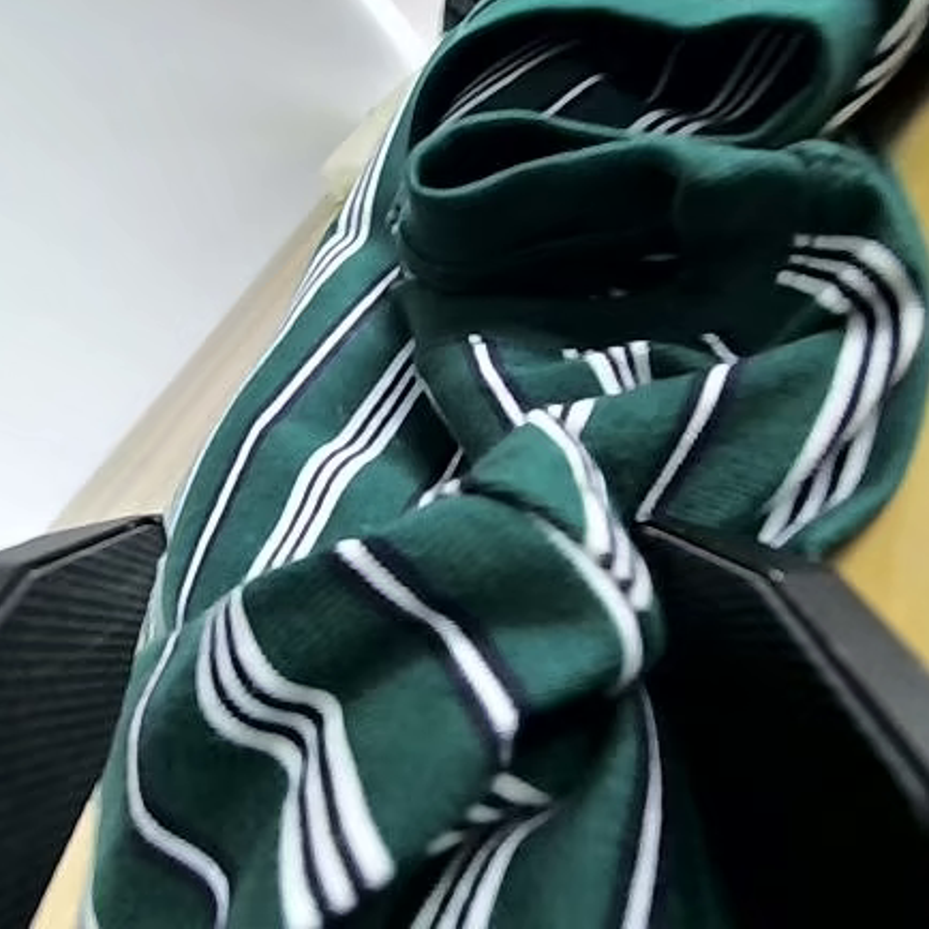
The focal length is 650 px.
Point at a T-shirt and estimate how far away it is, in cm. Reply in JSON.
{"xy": [617, 287], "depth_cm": 12.2}
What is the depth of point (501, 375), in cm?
11.2
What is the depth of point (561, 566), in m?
0.075
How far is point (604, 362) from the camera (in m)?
0.108
